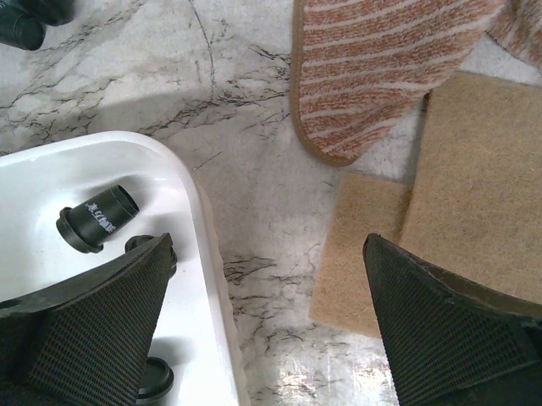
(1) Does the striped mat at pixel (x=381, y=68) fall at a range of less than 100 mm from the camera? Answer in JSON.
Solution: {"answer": false}
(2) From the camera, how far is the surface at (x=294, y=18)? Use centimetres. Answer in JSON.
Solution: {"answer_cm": 23.5}
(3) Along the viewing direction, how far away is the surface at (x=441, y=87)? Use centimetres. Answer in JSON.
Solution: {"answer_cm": 21.3}
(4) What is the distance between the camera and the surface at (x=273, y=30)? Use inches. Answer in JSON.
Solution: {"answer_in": 9.4}
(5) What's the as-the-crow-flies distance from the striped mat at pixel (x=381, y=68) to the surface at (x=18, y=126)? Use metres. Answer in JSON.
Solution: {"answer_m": 0.270}
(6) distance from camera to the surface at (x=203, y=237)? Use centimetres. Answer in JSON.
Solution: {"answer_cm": 16.8}
